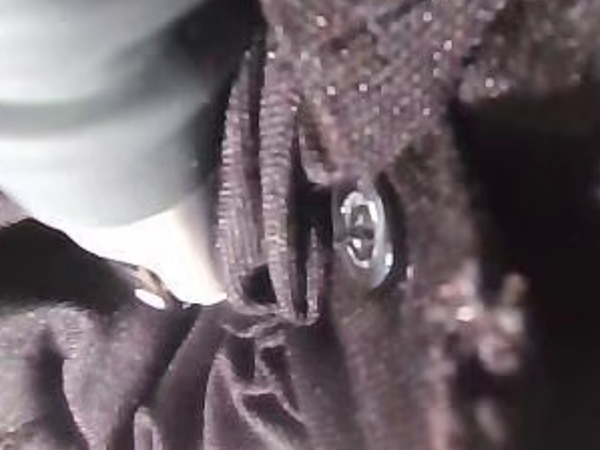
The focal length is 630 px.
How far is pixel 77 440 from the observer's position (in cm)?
12.0

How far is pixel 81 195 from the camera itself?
8.4cm

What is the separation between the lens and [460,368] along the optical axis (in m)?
0.069

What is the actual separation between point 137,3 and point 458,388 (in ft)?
0.176

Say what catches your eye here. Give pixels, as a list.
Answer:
- small button (362,234)

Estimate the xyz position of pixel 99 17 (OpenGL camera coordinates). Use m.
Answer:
(-0.020, 0.021, -0.067)

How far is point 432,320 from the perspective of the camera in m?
0.070

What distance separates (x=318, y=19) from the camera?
69 mm

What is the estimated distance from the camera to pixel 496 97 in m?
0.069

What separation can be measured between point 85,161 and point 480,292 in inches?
1.99

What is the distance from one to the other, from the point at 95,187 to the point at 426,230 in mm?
43

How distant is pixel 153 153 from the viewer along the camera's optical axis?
0.266 feet

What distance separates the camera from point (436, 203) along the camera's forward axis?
2.66 inches

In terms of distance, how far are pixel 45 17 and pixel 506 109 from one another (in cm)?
4.9

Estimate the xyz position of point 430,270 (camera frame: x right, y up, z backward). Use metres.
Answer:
(0.014, -0.005, -0.068)
